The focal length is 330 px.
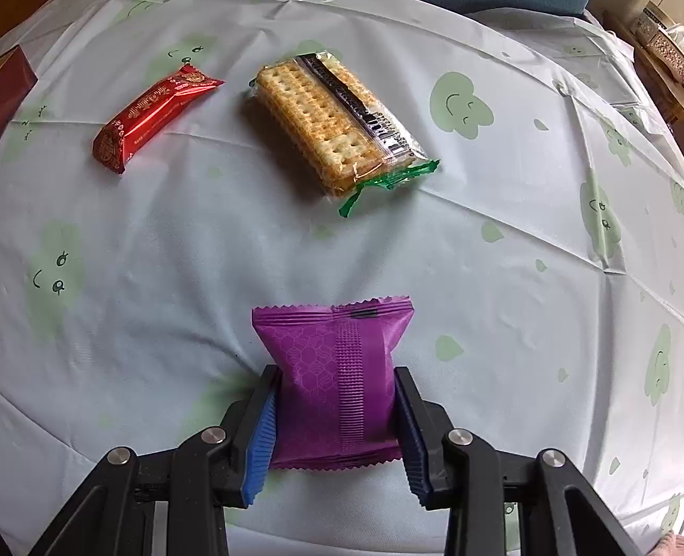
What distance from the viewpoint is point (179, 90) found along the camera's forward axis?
0.139 meters

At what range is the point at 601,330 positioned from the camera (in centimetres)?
14.4

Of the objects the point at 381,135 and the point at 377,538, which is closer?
the point at 377,538

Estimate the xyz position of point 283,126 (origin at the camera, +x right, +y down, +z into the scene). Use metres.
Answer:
(-0.029, -0.076, 0.147)

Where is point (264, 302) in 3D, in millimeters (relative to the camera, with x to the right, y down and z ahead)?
(-31, 10, 127)

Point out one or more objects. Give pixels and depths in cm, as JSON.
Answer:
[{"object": "counter", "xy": [528, 263], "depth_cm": 14.9}, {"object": "purple packet", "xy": [338, 369], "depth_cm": 9.7}, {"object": "cracker pack", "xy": [333, 126], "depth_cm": 13.8}]

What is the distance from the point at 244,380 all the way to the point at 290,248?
57 millimetres

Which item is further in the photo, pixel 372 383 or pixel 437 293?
pixel 437 293

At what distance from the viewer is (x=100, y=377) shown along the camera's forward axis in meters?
0.106

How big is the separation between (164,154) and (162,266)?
0.207ft

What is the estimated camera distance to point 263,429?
79 millimetres

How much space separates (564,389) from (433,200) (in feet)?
0.391

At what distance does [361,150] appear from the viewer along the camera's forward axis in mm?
136

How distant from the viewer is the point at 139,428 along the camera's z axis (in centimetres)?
10.2

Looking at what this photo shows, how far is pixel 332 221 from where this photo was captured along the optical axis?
0.141 m

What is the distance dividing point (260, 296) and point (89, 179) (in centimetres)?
12.2

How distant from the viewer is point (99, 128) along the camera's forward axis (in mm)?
141

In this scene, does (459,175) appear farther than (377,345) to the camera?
Yes
